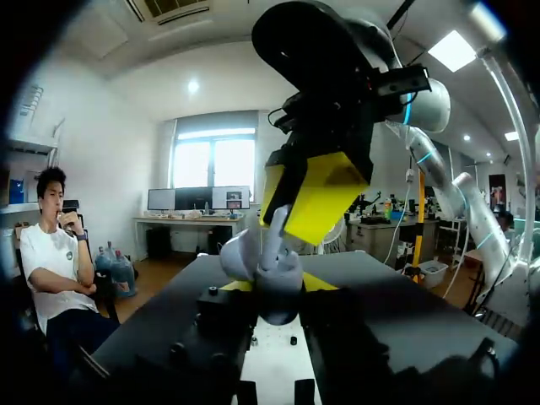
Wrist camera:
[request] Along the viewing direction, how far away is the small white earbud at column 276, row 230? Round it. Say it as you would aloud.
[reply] eight centimetres
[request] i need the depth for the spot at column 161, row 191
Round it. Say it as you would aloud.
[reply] two hundred thirty-eight centimetres
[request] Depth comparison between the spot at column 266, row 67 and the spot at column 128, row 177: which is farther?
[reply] the spot at column 128, row 177
